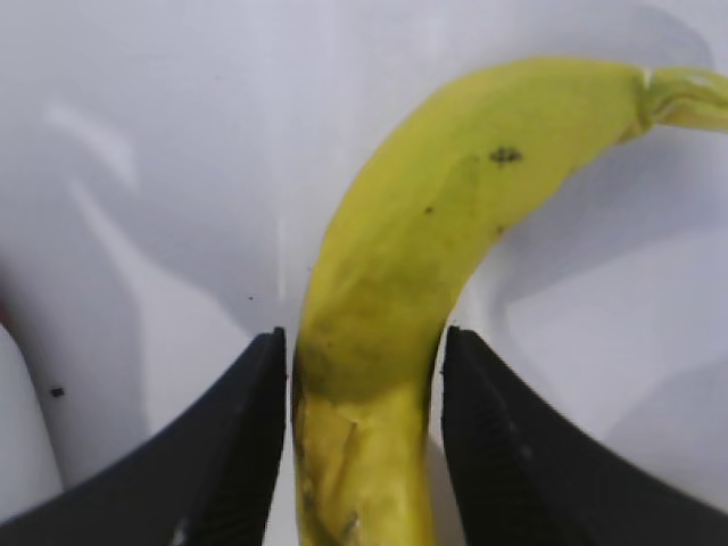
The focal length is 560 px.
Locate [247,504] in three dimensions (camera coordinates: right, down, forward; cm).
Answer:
(-1.9, 3.9, 8.7)

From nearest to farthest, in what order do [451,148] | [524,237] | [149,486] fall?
[149,486], [451,148], [524,237]

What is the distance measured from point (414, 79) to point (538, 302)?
62 millimetres

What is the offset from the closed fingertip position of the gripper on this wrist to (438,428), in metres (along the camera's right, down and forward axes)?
(0.019, 0.019, 0.022)

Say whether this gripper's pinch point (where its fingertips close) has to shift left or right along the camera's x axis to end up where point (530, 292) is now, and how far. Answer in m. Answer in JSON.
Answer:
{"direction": "right", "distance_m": 0.042}

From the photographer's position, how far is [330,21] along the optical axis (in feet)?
0.45

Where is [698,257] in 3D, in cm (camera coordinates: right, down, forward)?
(7.8, 0.1, 13.2)

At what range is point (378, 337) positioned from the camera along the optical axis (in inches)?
4.06

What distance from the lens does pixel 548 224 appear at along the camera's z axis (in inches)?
5.34

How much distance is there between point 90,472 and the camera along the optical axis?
16.2 cm

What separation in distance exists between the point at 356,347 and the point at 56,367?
0.10 metres

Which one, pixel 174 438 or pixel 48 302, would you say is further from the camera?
pixel 48 302

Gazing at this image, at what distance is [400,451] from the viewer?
106 millimetres

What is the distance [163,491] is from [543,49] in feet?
0.39

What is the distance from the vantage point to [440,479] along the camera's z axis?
0.476ft

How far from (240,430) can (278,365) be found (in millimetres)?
25

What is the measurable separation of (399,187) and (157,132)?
3.08 inches

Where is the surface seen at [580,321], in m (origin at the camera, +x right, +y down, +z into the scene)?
(0.052, 0.017, 0.138)

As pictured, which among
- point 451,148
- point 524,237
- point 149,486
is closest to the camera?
point 149,486

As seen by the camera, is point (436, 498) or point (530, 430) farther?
point (436, 498)

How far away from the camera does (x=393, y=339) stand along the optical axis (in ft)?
0.34

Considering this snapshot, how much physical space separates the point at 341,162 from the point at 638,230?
7.3 cm

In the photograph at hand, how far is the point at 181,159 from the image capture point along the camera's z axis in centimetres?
14.5

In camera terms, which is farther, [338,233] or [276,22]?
[276,22]

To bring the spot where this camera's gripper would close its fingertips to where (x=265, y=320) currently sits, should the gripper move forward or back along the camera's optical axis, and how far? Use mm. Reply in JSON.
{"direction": "forward", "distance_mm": 28}

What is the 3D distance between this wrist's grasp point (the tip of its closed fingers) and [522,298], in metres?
0.05

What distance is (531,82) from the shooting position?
0.10 m
